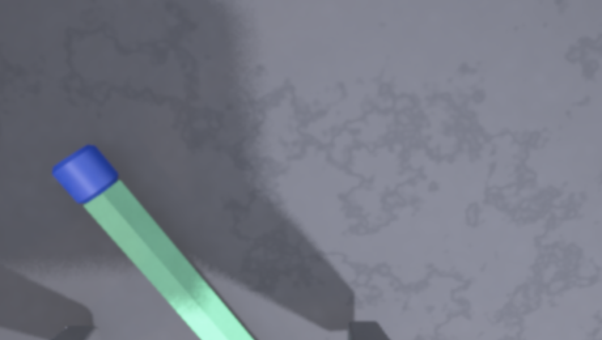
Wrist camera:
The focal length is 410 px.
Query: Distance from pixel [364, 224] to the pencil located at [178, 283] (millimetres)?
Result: They're about 44 millimetres apart.
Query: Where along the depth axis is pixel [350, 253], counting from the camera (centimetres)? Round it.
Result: About 10 centimetres.
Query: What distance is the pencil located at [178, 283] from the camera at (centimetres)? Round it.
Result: Looks like 9 centimetres.
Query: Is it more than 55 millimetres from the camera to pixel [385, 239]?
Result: yes
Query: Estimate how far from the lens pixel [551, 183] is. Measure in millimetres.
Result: It's 97 millimetres away.
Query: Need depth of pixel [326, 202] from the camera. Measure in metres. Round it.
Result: Approximately 0.10 metres.
